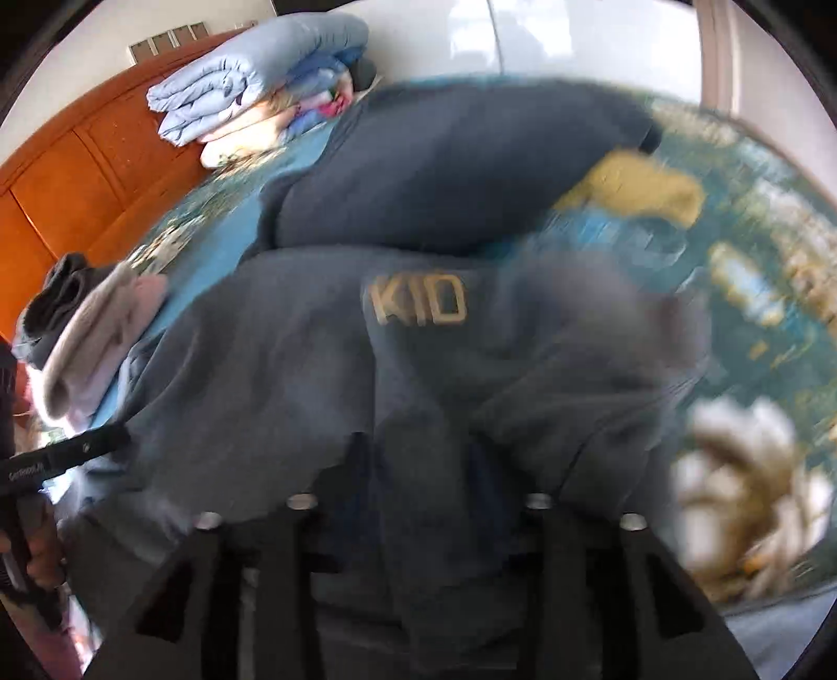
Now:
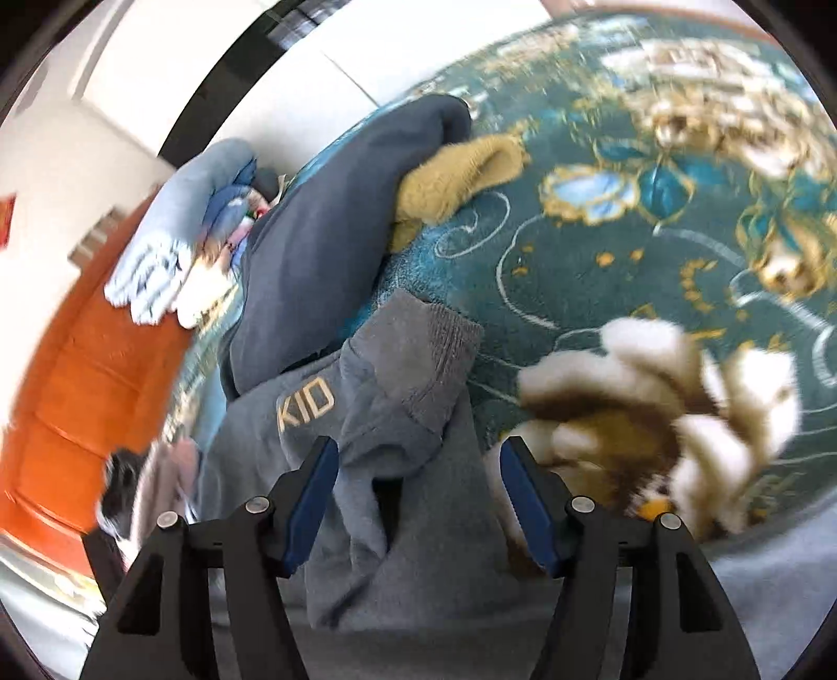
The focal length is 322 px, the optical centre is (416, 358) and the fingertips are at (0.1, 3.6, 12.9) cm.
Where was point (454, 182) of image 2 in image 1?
[657, 195]
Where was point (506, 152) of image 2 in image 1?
[693, 199]
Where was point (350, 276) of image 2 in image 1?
[515, 203]
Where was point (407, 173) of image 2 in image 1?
[612, 152]
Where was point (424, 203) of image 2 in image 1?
[616, 190]
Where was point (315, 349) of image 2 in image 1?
[422, 241]
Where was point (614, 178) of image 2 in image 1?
[767, 287]
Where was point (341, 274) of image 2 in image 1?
[507, 195]
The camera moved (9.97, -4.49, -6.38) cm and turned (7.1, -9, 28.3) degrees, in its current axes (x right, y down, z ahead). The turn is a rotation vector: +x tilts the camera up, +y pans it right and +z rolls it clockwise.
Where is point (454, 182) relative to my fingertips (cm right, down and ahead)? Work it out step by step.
In image 1: (657, 195)
Lens distortion: too large to triangulate
Estimated depth ≈ 23.7 cm
Right of the camera ≈ 3.1 cm
Down from the camera ≈ -14.6 cm
From the fingertips = (right, down, depth) − fingertips = (3.1, -14.6, 23.7) − (0.1, 3.6, 12.9) = (3.0, -18.2, 10.8) cm
Between the fingers? no
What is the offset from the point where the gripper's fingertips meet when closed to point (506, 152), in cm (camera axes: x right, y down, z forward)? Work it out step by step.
In image 1: (693, 199)
Lens distortion: too large to triangulate
Estimated depth ≈ 22.9 cm
Right of the camera ≈ 7.7 cm
Down from the camera ≈ -17.9 cm
From the fingertips = (right, down, depth) − fingertips = (7.7, -17.9, 22.9) − (0.1, 3.6, 12.9) = (7.6, -21.5, 10.0) cm
Between the fingers? no
